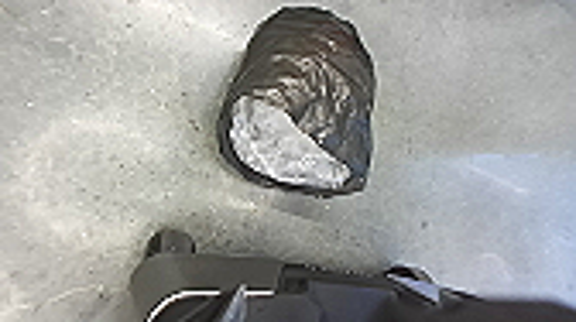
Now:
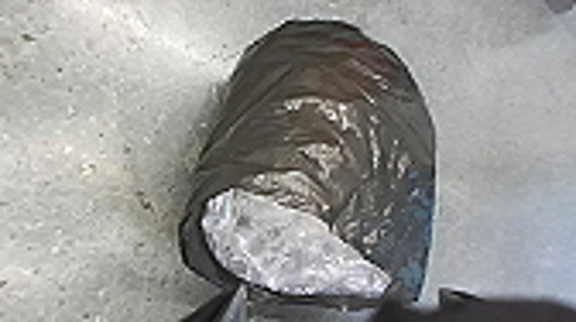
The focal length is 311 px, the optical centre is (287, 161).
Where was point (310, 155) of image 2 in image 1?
[283, 83]
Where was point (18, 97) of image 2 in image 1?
[125, 60]
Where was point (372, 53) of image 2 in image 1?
[332, 27]
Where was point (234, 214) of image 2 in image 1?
[249, 128]
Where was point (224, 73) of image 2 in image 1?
[243, 45]
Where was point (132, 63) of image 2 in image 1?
[186, 39]
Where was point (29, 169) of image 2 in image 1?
[132, 102]
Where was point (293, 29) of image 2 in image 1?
[285, 13]
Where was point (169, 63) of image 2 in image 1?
[208, 38]
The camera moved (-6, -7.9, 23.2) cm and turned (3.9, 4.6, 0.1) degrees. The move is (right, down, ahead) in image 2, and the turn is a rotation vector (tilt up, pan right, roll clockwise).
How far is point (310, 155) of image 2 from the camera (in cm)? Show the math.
Same point in image 1: (283, 83)
Lens distortion: small
With the camera's turn undone = (283, 83) rotated by (-3.9, -4.6, -0.1) degrees = (258, 105)
Shift in x = 258 − 310 = -52 px
Pixels from centre = 258 − 287 = -29 px
Depth = (focal length × move right − pixels from centre × move ahead) ÷ shift = (311 × (-6) − (-29) × 23.2) ÷ (-52) = (-1866 − (-672.8)) ÷ (-52) = -1193.2 ÷ (-52) = 22.9 cm
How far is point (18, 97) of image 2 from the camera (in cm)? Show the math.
Same point in image 1: (125, 60)
Lens distortion: small
With the camera's turn undone = (125, 60) rotated by (-3.9, -4.6, -0.1) degrees = (95, 79)
Shift in x = 95 − 18 = 77 px
Pixels from centre = 95 − 287 = -192 px
Depth = (focal length × move right − pixels from centre × move ahead) ÷ shift = (311 × (-6) − (-192) × 23.2) ÷ 77 = (-1866 − (-4454.4)) ÷ 77 = 2588.4 ÷ 77 = 33.6 cm
